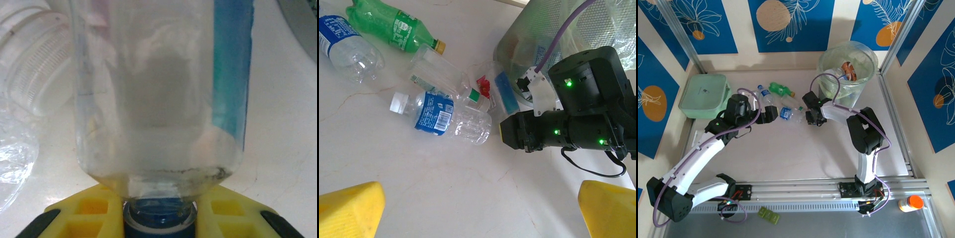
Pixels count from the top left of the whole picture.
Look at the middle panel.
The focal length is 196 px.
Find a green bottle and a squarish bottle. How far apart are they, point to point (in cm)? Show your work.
Green bottle: pixel (393, 25), depth ≈ 31.2 cm
Squarish bottle: pixel (438, 75), depth ≈ 32.8 cm
Gap in the image plane ≈ 10.4 cm
Depth gap = 32.8 - 31.2 = 1.6 cm
Total distance = sqrt(gap in the image plane^2 + depth gap^2) = sqrt(10.4^2 + 1.6^2) = 10.5 cm
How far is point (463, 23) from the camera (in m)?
0.477
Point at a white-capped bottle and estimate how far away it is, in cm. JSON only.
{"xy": [443, 117], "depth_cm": 29.5}
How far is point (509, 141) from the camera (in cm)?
34.6
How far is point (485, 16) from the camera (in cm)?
53.2
